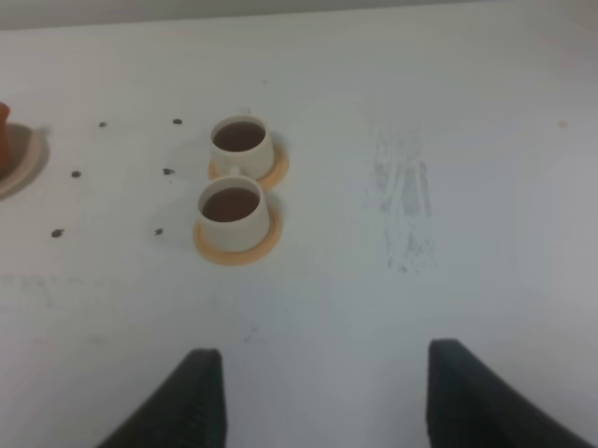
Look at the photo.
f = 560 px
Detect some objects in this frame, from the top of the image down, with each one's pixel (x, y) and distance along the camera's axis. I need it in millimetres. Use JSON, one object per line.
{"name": "round wooden coaster", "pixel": [26, 147], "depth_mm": 546}
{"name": "white cup", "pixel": [255, 162], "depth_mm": 481}
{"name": "round wooden coaster", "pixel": [280, 166], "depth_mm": 511}
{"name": "white cup", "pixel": [244, 234], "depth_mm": 431}
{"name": "round wooden coaster", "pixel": [268, 243], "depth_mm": 456}

